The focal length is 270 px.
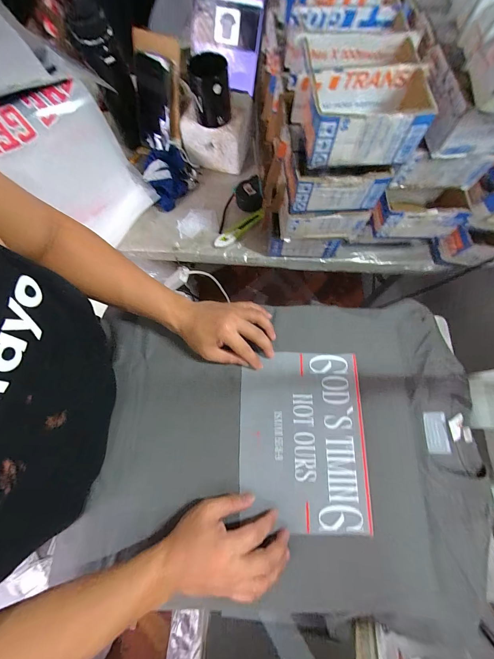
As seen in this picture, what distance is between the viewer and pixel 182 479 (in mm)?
397

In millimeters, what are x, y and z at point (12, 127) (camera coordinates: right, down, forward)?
(-413, -359, 474)

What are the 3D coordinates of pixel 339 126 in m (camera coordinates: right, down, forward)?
(0.123, -0.268, 0.345)

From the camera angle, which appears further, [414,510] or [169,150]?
[169,150]

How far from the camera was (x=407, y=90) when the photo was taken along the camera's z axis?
387 millimetres

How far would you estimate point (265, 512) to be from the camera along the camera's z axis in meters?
0.366

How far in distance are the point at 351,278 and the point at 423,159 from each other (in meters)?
0.989

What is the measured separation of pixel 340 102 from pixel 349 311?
323mm

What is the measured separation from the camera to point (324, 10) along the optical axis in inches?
16.16

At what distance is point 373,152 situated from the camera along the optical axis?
0.378m

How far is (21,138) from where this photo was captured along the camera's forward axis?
0.486m

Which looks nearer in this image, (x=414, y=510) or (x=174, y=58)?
(x=414, y=510)

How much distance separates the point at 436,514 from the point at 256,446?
0.892 ft

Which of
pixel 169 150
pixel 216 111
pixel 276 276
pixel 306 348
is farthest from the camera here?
pixel 276 276

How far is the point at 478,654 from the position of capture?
2.219 ft

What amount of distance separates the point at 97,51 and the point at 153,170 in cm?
23.3

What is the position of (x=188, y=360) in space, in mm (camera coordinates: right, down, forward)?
(-94, 50, 442)

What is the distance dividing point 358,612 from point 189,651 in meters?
0.720

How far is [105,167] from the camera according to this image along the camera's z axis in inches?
22.76

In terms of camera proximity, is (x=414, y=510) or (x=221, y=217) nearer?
(x=414, y=510)

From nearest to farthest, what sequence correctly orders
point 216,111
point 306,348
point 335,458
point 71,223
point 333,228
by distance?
point 71,223
point 335,458
point 306,348
point 333,228
point 216,111

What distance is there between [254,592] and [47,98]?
0.836m

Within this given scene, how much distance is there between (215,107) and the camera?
585 mm
